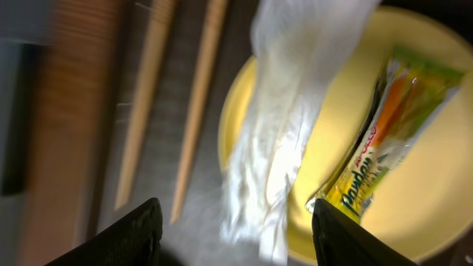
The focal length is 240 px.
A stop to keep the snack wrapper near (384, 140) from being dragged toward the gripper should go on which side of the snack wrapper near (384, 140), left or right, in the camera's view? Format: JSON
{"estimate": "left"}
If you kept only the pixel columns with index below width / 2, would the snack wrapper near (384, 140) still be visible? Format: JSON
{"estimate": "no"}
